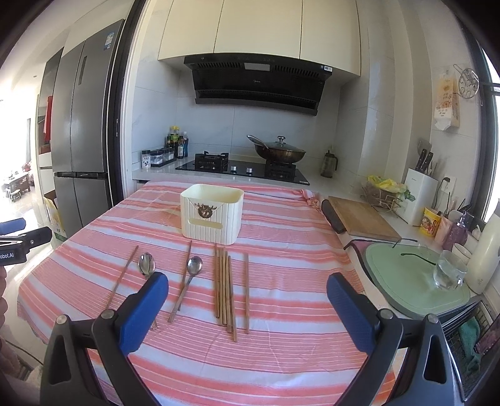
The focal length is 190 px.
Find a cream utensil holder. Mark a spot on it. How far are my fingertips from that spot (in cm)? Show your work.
Where the fingertips would meet: pixel (248, 268), depth ≈ 12.9 cm
Cream utensil holder: pixel (211, 210), depth ≈ 48.0 cm
Ahead = object depth − fingertip depth = 48.0 − 12.9 = 35.1 cm
Right of the fingertips ≈ -9.1 cm
Down from the fingertips ≈ -4.9 cm
Distance = √(ahead² + right² + down²) = √(35.1² + (-9.1)² + (-4.9)²) = 36.6 cm
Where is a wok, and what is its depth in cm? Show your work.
Location: (278, 151)
Opposite edges: (254, 145), (305, 153)
Size in pixels = √((305 − 254)² + (153 − 145)²) = 52 px
True size ≈ 30.0 cm
Depth = focal length × true size ÷ size in pixels = 190 × 30.0 ÷ 52 = 109.6 cm
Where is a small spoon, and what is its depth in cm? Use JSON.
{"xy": [195, 264], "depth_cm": 41.1}
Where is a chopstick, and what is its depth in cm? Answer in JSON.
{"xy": [134, 251], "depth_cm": 43.7}
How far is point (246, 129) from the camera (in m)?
1.34
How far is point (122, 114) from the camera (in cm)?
74.7
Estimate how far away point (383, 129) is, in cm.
77.9
